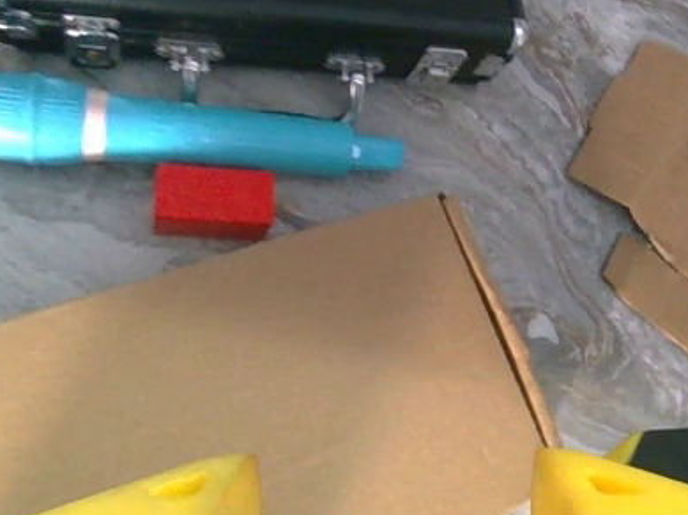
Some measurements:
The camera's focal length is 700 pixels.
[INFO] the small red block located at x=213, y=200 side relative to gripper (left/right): Left.
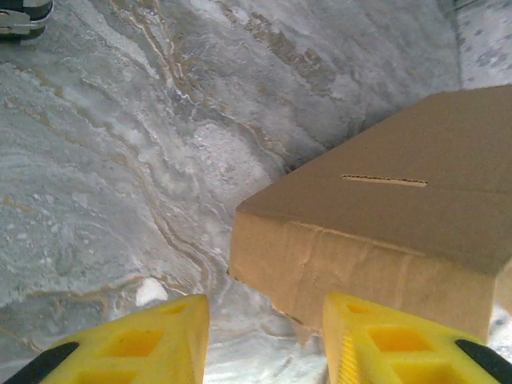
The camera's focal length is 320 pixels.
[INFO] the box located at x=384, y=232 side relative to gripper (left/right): Right.
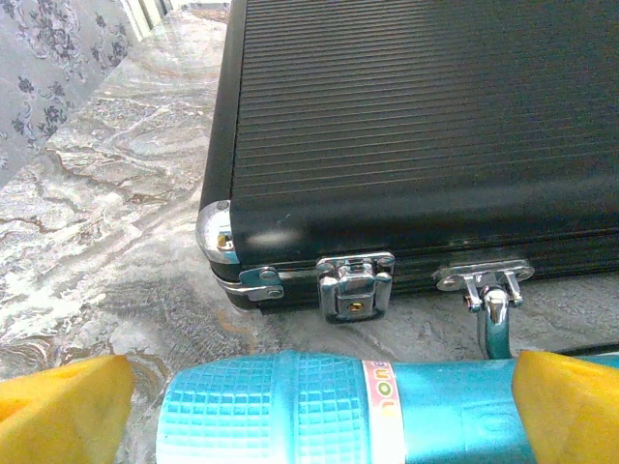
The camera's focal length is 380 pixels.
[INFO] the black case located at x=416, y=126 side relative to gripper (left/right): Right.
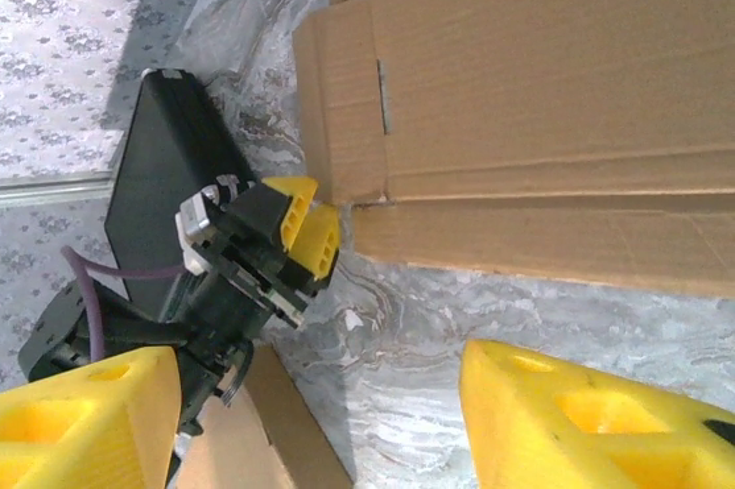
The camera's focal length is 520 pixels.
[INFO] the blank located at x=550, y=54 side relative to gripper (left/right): Right.
